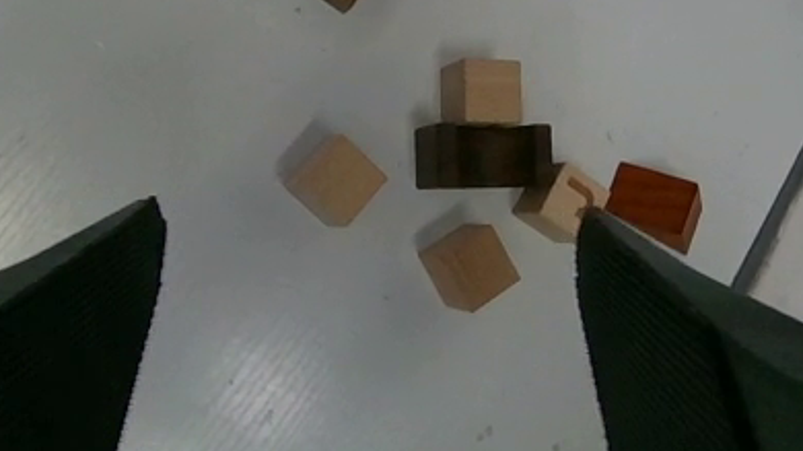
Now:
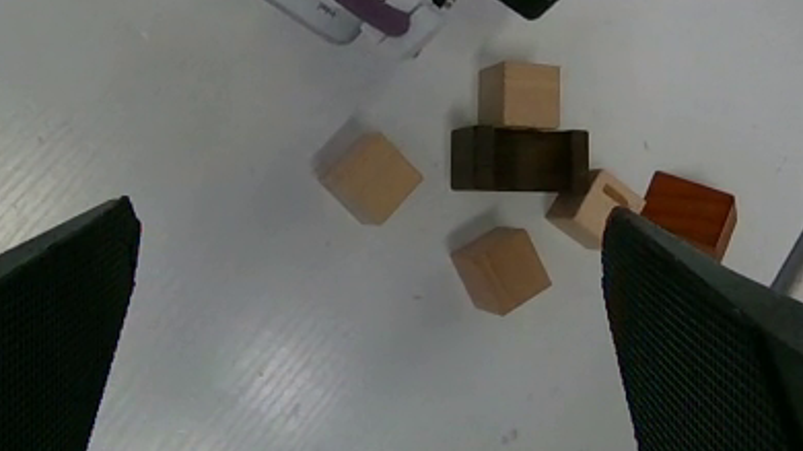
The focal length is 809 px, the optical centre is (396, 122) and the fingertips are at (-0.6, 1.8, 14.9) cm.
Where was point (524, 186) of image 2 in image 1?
[489, 182]
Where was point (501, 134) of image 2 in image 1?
[464, 131]
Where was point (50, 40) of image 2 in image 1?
[4, 53]
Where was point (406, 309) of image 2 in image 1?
[376, 310]
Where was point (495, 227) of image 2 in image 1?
[462, 224]
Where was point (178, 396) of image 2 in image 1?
[149, 408]
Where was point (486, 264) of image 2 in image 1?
[455, 262]
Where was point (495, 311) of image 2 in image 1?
[464, 309]
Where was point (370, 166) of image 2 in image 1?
[334, 168]
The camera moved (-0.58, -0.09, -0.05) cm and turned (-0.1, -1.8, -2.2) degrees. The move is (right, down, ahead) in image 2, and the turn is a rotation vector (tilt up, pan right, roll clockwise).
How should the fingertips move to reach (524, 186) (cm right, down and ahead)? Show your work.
Match in image 1: (489, 182)
Lens distortion: small
With the camera's turn undone = (489, 182) rotated by (0.1, 1.8, 2.2) degrees = (512, 185)
Disparity in x = 512 - 524 = -12 px
Pixels from centre = 512 - 396 = 116 px
Depth = (focal length × move right - pixels from centre × move ahead) / disparity = (809 × (-0.58) - 116 × (-0.05)) / (-12) = (-469.22 - (-5.8)) / (-12) = -463.42 / (-12) = 38.6 cm
Right of the camera = (x - centre x) × depth / focal length = (524 - 396) × 38.6 / 809 = 6.1 cm
Down from the camera = (y - centre y) × depth / focal length = (186 - 122) × 38.6 / 809 = 3.1 cm
From the fingertips = (right, down, depth) - fingertips = (6.1, 3.1, 38.6) - (-0.6, 1.8, 14.9) = (6.7, 1.3, 23.7) cm
Between the fingers? no
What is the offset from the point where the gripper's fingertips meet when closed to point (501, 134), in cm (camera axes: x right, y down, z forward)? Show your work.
Match in image 1: (464, 131)
Lens distortion: small
With the camera's turn undone = (464, 131) rotated by (0.1, 1.8, 2.2) degrees = (489, 133)
Disparity in x = 489 - 501 = -12 px
Pixels from centre = 489 - 396 = 93 px
Depth = (focal length × move right - pixels from centre × move ahead) / disparity = (809 × (-0.58) - 93 × (-0.05)) / (-12) = (-469.22 - (-4.65)) / (-12) = -464.57 / (-12) = 38.7 cm
Right of the camera = (x - centre x) × depth / focal length = (501 - 396) × 38.7 / 809 = 5.0 cm
Down from the camera = (y - centre y) × depth / focal length = (134 - 122) × 38.7 / 809 = 0.6 cm
From the fingertips = (right, down, depth) - fingertips = (5.0, 0.6, 38.7) - (-0.6, 1.8, 14.9) = (5.6, -1.2, 23.8) cm
Between the fingers? no
